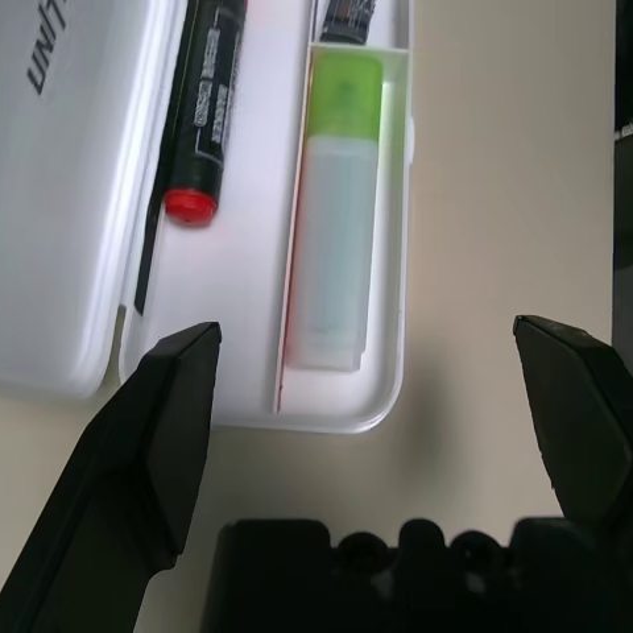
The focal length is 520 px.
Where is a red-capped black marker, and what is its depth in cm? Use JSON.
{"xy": [215, 20], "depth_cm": 18.5}
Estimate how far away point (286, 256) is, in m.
0.172
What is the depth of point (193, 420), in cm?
10.0
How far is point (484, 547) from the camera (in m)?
0.062
